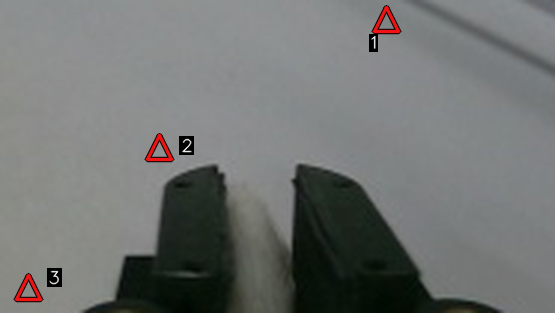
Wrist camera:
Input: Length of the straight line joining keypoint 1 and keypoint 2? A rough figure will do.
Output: 72 mm
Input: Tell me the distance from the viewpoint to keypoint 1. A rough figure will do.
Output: 181 mm
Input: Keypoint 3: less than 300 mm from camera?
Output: Yes
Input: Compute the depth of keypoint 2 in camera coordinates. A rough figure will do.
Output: 156 mm
